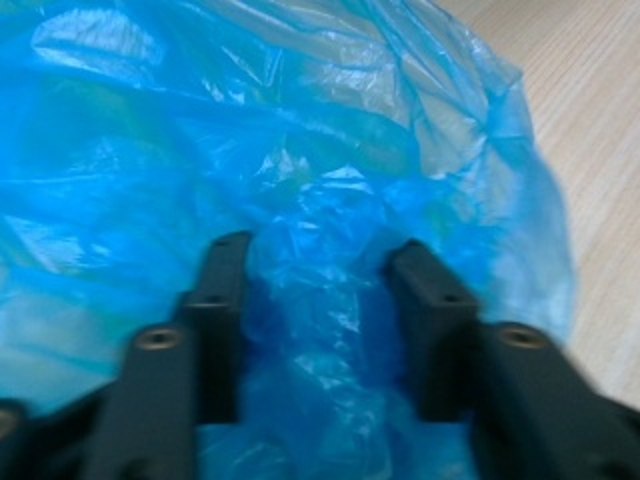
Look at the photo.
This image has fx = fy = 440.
- Find the depth of the blue bag at pixel (105, 151). In inches, please.
= 4.9
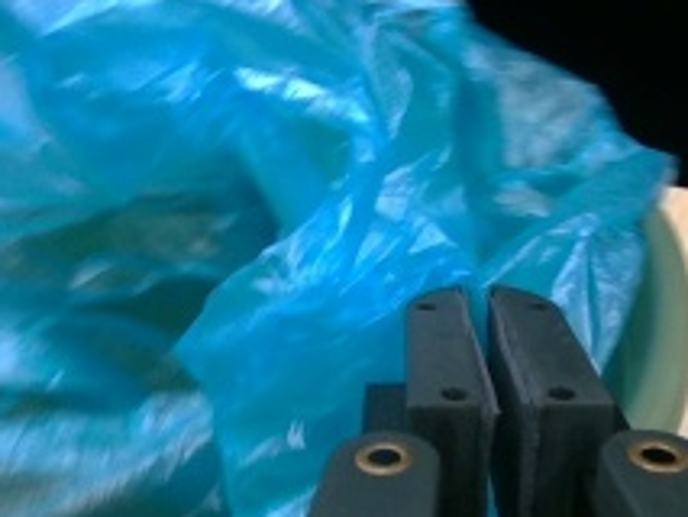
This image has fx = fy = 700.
- Find the depth of the surface at (628, 457). In inches, please.
= 2.7
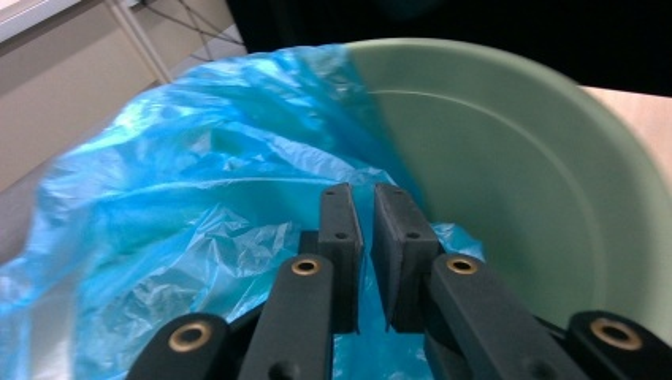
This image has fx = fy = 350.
- Find the depth of the surface at (32, 21). In inches, please.
= 42.1
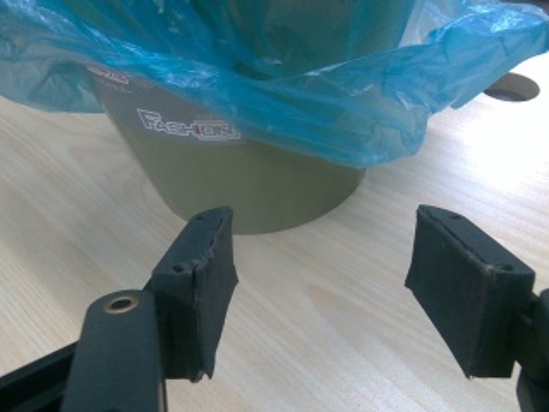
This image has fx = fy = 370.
- Find the depth of the olive-green bin at pixel (253, 181). In inches, please.
= 7.8
